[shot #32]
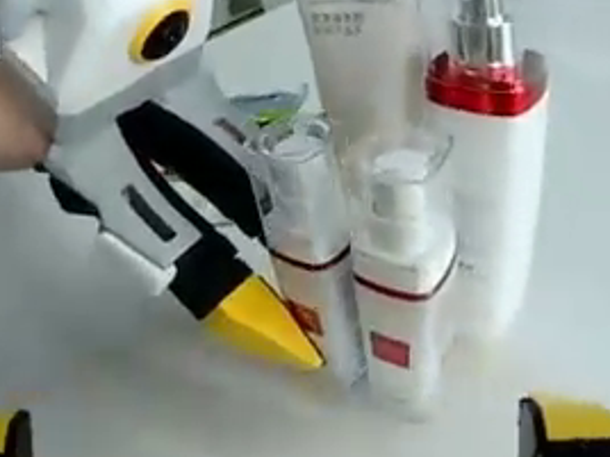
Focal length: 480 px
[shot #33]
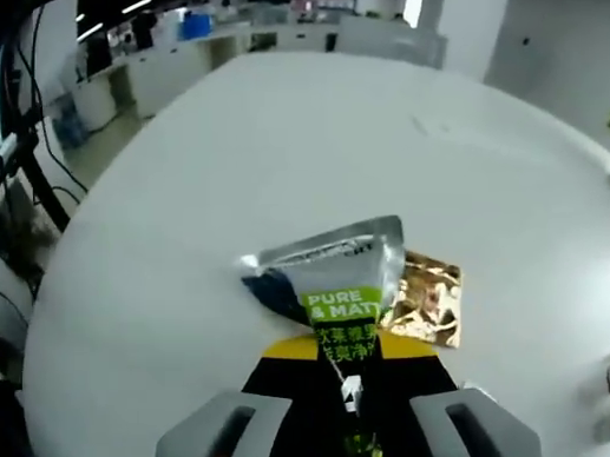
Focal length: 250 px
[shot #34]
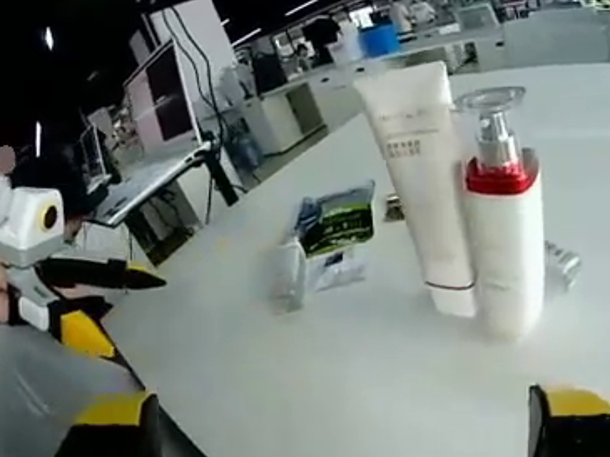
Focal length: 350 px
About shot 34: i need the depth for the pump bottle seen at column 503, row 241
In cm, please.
Close to 16.9 centimetres.

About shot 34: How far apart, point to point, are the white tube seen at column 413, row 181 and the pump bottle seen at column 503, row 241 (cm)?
Approximately 6.6 centimetres.

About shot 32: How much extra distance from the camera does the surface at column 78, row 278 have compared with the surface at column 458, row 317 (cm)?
10.3 centimetres farther.

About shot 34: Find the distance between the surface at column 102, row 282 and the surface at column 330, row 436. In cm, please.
Somewhere around 26.3 centimetres.

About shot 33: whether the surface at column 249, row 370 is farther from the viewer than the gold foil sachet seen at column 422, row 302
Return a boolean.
False

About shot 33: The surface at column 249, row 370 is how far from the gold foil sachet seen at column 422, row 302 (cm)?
Looks like 11.6 centimetres.

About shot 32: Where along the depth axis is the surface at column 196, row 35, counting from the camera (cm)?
That's 16.8 centimetres.

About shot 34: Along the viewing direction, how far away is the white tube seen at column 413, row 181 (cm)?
Maybe 20.5 centimetres.

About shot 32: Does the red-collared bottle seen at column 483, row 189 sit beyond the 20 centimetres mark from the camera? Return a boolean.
False

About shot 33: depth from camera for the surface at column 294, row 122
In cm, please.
It's 30.6 centimetres away.

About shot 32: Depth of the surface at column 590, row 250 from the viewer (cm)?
23.7 centimetres or so.

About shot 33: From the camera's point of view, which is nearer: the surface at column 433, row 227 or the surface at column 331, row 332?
Going with the surface at column 331, row 332.

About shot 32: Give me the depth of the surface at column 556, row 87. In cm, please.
Somewhere near 39.5 centimetres.

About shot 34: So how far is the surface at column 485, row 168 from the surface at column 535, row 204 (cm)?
3.4 centimetres

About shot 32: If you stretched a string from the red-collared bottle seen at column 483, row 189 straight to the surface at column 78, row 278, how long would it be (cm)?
It's about 26.7 centimetres.

